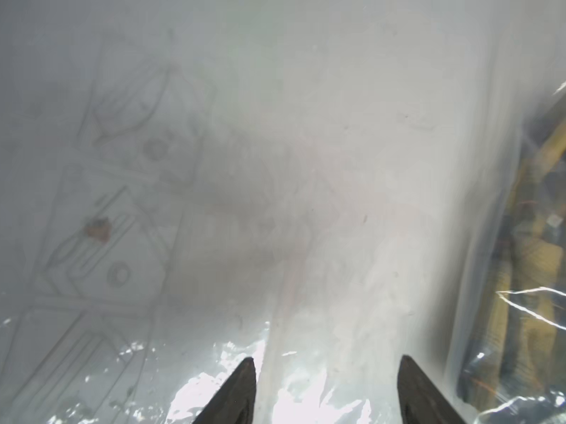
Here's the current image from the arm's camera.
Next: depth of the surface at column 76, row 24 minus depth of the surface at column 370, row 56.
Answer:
Depth difference is -4.8 centimeters.
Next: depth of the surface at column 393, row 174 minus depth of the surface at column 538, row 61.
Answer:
Depth difference is -5.5 centimeters.
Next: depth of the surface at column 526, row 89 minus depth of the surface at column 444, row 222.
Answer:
Depth difference is 3.3 centimeters.
